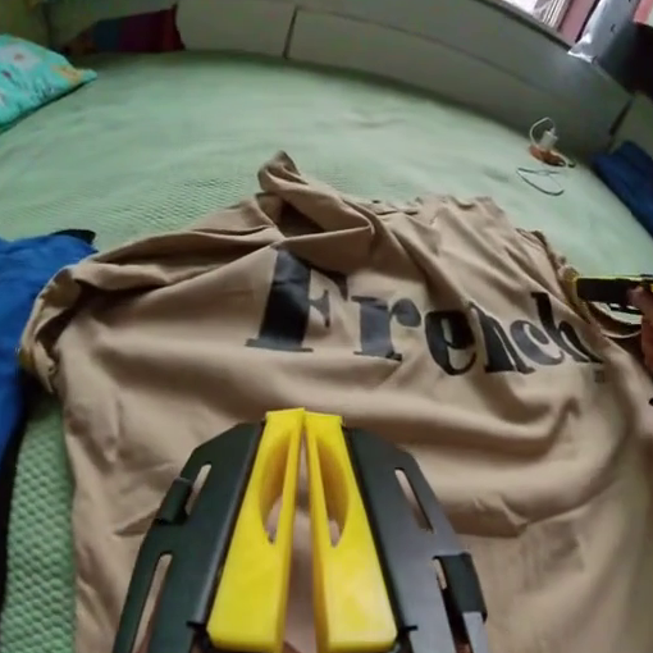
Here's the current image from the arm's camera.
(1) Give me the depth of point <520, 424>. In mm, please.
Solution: Estimated at 328 millimetres.
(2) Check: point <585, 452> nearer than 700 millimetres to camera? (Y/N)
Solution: Y
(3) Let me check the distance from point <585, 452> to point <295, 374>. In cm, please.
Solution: Roughly 33.2 centimetres.
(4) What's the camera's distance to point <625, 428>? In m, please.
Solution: 0.365 metres.
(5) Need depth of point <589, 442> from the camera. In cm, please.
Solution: Approximately 33.7 centimetres.
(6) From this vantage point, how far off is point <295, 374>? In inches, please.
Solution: 12.0 inches, roughly.
